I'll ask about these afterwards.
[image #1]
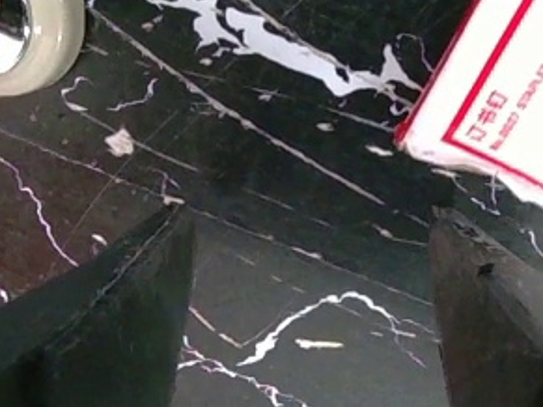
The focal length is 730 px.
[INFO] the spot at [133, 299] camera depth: 10.6 cm
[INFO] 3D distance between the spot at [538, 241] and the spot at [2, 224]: 12.4 cm
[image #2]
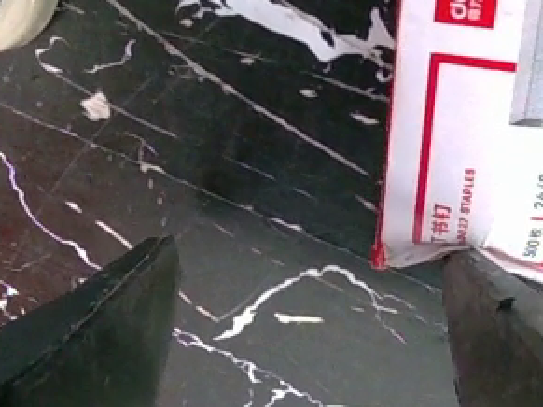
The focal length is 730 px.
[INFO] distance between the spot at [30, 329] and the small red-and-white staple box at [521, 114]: 8.3 cm
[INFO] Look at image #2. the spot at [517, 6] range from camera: 11.2 cm
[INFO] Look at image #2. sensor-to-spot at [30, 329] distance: 9.1 cm
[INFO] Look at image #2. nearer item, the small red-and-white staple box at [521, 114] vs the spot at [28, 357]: the spot at [28, 357]
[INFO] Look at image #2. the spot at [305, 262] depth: 16.2 cm
